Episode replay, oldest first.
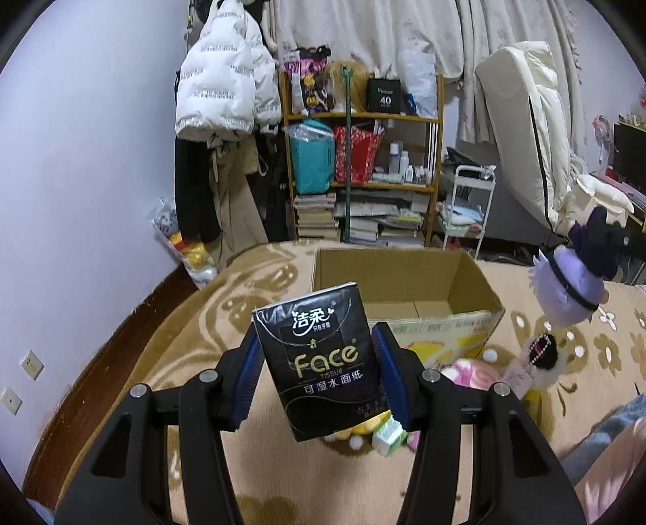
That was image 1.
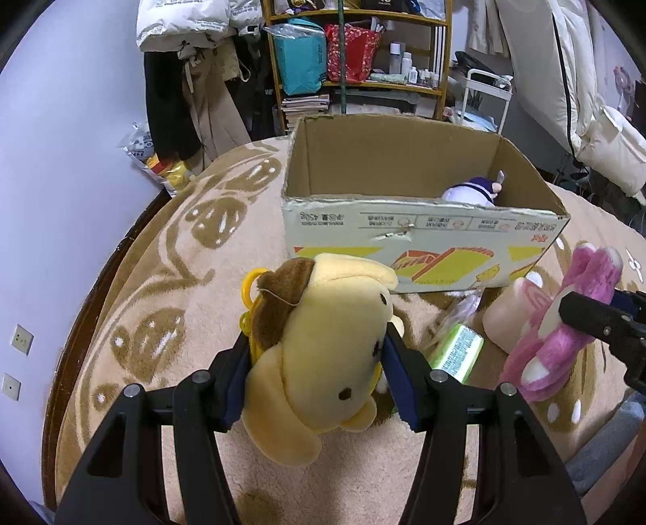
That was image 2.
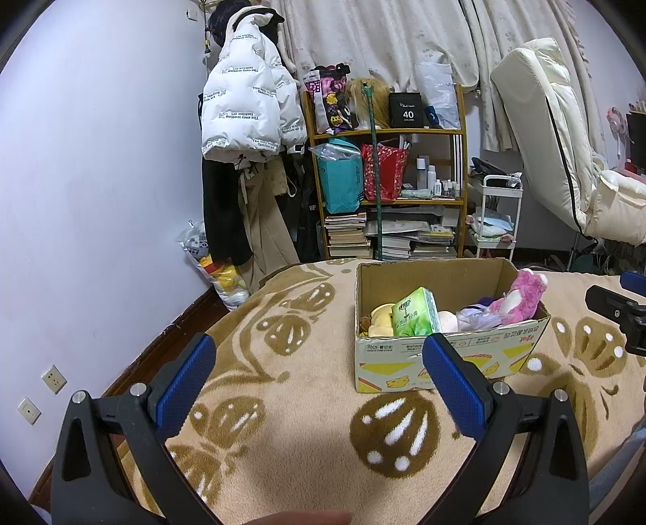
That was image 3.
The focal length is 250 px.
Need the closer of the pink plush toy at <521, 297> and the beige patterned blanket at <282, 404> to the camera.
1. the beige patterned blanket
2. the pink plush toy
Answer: 2. the pink plush toy
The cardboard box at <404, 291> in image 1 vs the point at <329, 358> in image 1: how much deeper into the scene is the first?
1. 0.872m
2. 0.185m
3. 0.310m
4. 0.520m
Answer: 3. 0.310m
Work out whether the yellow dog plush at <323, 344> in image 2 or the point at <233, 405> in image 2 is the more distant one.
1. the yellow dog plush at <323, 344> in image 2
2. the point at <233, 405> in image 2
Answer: 1. the yellow dog plush at <323, 344> in image 2
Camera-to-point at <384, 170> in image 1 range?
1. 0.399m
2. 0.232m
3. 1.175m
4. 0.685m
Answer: 3. 1.175m
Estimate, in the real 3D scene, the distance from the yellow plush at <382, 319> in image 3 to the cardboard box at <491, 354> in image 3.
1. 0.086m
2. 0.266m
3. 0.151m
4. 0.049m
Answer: 3. 0.151m
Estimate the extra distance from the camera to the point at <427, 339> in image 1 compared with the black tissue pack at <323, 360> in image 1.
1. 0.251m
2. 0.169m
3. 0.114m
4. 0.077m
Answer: 2. 0.169m
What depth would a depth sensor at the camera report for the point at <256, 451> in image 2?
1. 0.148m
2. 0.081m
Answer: 1. 0.148m
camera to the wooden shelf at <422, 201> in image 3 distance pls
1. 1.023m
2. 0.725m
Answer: 1. 1.023m
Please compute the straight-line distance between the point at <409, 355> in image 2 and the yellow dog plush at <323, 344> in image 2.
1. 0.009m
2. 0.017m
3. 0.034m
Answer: 3. 0.034m
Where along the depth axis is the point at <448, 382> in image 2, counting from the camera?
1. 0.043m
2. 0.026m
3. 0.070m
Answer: 3. 0.070m
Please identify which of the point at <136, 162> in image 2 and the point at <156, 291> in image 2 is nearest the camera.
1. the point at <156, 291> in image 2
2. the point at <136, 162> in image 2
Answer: 1. the point at <156, 291> in image 2
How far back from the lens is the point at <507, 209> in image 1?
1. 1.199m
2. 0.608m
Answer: 1. 1.199m
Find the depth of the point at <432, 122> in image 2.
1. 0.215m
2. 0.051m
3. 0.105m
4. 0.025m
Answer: 1. 0.215m
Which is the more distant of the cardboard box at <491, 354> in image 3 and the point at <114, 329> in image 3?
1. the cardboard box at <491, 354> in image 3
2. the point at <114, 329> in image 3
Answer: 2. the point at <114, 329> in image 3
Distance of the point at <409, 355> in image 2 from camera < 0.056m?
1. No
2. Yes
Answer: 1. No
